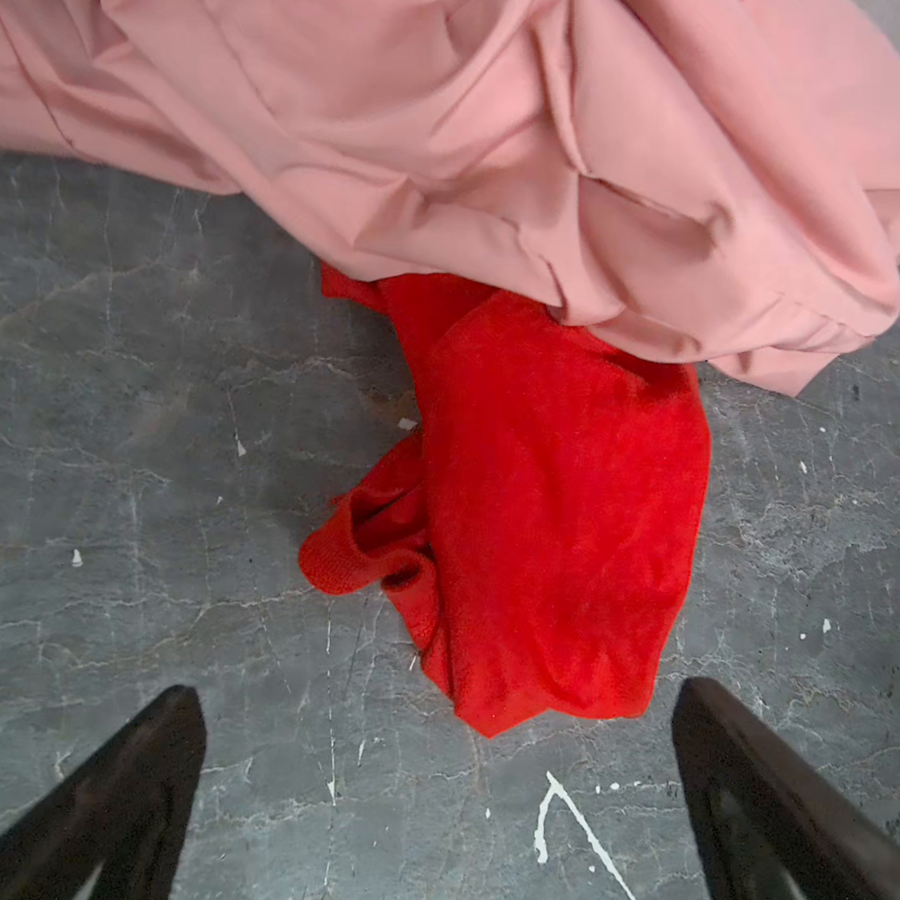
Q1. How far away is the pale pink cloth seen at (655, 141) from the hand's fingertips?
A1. It measures 13.4 centimetres.

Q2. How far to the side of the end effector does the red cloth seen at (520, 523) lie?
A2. Maybe 2.5 centimetres to the right.

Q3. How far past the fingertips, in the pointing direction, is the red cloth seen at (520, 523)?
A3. 7.0 centimetres more.

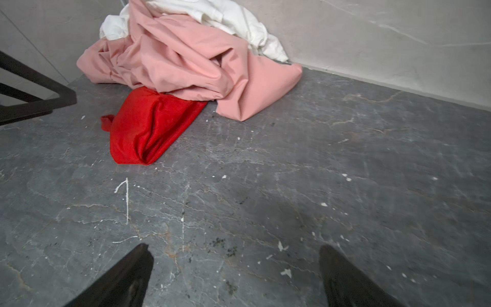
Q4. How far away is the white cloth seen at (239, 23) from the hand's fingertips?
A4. It measures 42.1 centimetres.

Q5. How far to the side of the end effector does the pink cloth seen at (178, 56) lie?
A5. Maybe 8.7 centimetres to the left.

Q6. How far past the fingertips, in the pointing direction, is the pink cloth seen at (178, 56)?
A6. 24.8 centimetres more.

